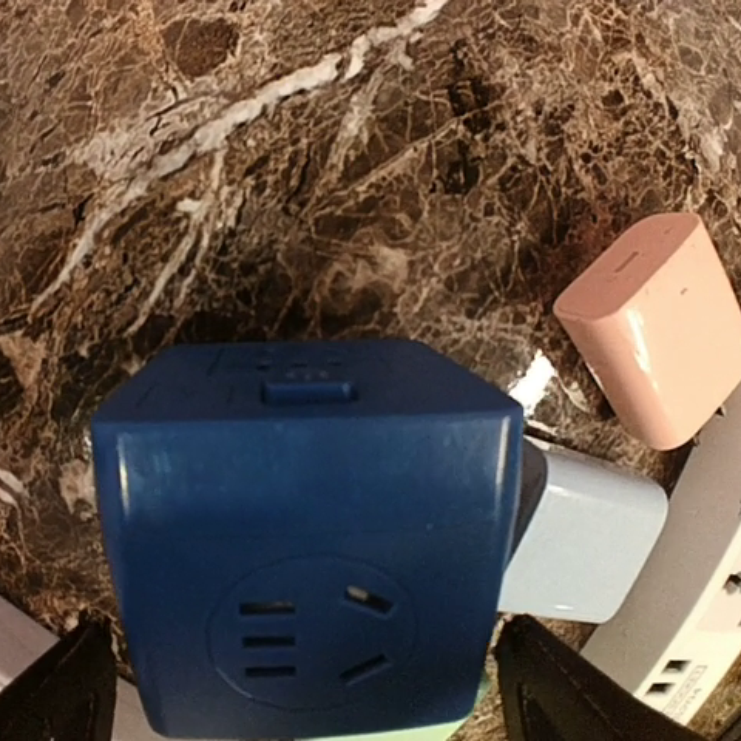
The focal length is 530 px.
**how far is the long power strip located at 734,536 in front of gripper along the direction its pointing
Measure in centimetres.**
1.9 centimetres

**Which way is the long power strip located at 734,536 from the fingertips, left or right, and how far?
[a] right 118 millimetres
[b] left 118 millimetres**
a

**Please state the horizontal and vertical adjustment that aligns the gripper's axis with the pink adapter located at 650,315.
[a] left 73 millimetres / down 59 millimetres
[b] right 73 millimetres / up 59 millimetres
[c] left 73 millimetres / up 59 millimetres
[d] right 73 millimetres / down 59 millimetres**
b

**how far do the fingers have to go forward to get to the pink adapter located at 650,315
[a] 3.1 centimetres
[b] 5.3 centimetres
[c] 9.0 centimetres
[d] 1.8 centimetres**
a

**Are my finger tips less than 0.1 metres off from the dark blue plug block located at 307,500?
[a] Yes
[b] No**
a

